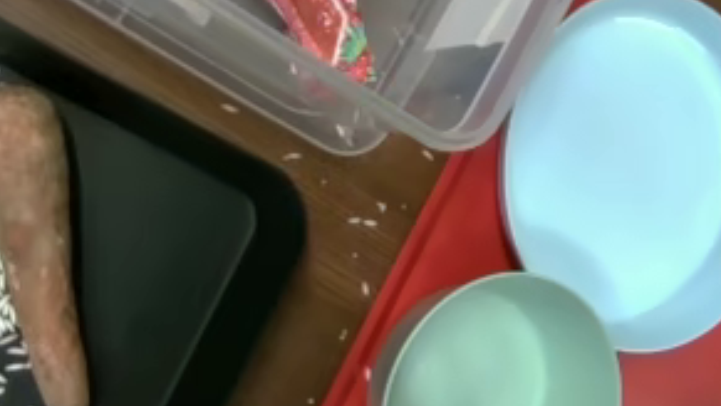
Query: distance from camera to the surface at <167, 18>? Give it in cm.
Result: 31.9 centimeters
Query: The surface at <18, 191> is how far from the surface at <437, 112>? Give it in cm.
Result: 14.6 centimeters
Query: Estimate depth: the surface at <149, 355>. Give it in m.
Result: 0.328 meters
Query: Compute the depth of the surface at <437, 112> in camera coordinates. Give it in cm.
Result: 29.4 centimeters
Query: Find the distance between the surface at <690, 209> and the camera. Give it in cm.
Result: 42.4 centimeters
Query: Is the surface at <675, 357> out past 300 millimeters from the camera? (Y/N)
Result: Y
